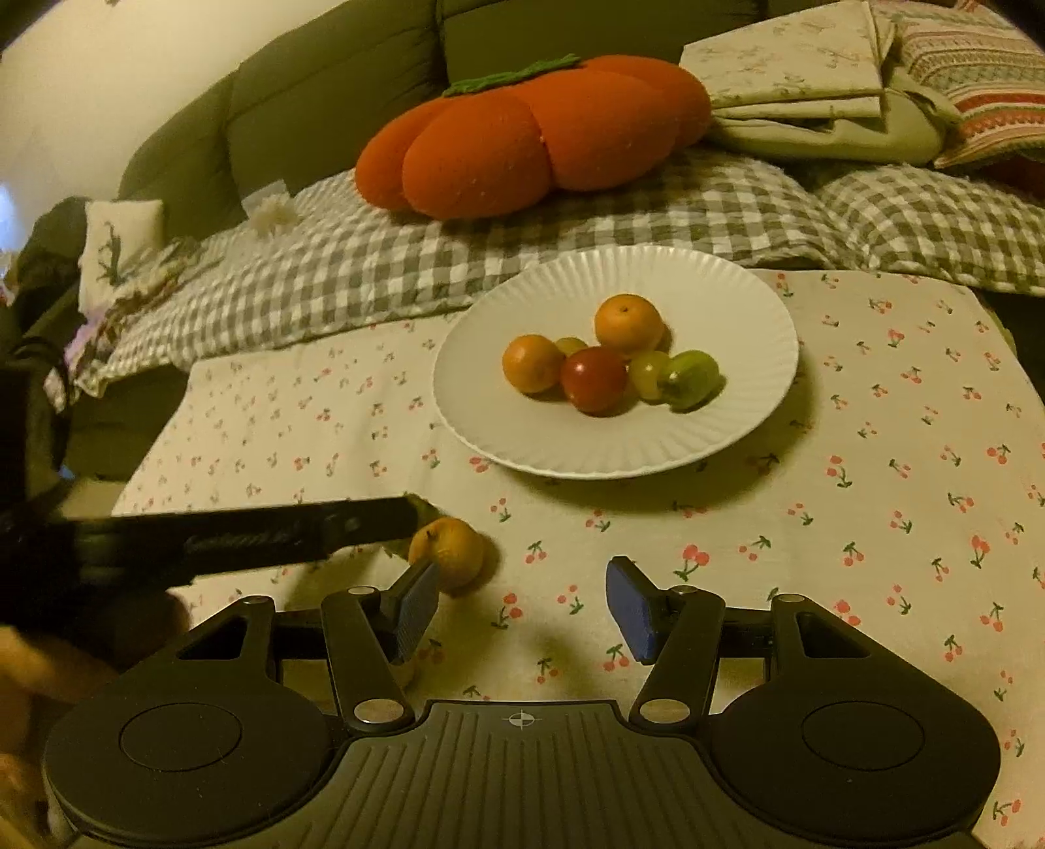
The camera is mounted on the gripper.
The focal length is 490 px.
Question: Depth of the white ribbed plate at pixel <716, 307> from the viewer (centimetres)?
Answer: 28.1

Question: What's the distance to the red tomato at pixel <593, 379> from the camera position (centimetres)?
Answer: 26.2

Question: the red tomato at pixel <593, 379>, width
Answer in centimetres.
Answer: 3.7

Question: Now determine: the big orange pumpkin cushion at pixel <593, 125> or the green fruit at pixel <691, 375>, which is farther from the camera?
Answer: big orange pumpkin cushion

